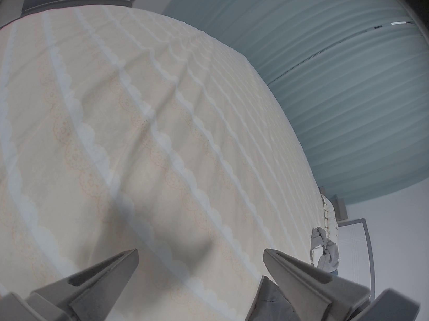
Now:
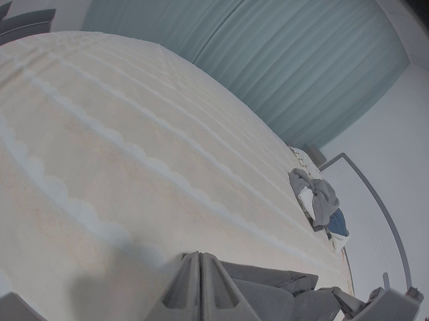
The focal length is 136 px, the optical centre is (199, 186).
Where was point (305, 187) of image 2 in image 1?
[319, 245]
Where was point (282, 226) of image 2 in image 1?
hidden
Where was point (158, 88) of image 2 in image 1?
[265, 150]
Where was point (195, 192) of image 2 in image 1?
[274, 247]
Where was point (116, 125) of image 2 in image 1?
[255, 200]
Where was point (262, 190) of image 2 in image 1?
[295, 244]
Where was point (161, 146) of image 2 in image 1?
[268, 217]
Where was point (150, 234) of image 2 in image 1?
[261, 267]
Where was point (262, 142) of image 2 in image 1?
[305, 197]
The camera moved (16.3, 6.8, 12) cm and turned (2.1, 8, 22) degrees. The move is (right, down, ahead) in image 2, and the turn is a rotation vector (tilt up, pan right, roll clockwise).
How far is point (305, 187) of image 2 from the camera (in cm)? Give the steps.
In image 1: (319, 245)
Lens distortion: too large to triangulate
Depth: about 38.7 cm
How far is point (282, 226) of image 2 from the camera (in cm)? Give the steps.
In image 1: hidden, so can't triangulate
Depth: about 22.5 cm
